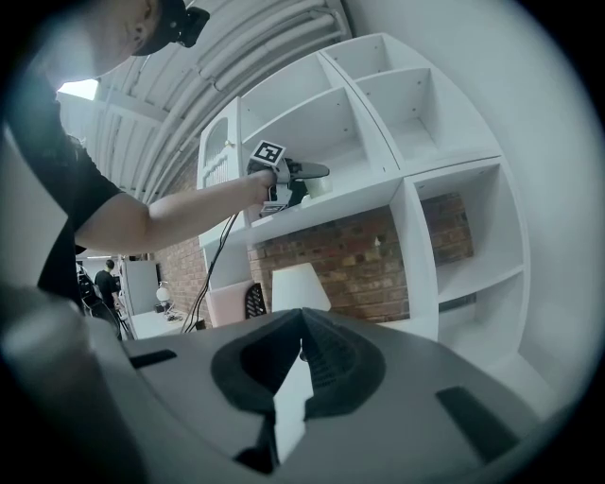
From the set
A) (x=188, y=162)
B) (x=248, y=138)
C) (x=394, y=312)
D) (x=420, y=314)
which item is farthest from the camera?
(x=188, y=162)

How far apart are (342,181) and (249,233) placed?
39.6 cm

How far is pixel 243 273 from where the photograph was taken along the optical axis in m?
0.666

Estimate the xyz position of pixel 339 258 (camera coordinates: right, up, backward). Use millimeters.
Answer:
(161, -76, -592)

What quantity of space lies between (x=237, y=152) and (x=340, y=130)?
15.18 inches

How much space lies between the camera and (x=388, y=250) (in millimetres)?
508

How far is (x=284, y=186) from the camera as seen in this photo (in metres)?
0.309

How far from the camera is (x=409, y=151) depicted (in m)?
0.408

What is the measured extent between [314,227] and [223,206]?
43.1 centimetres

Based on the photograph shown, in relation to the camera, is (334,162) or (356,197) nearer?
(356,197)

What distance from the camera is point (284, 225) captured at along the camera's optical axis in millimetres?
462

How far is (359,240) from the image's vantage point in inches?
21.91

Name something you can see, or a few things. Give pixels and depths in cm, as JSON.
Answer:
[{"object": "red brick wall", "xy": [351, 248], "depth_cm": 57.2}, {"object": "white lampshade", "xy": [298, 283], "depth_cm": 43.9}]

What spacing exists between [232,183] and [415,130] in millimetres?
664

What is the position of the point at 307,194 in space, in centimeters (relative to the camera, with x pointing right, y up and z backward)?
(1.6, 12.8, -38.2)

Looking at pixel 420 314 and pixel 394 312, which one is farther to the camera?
pixel 394 312

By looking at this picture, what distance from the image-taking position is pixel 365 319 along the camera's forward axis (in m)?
0.539

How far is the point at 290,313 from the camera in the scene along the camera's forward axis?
10.1 cm
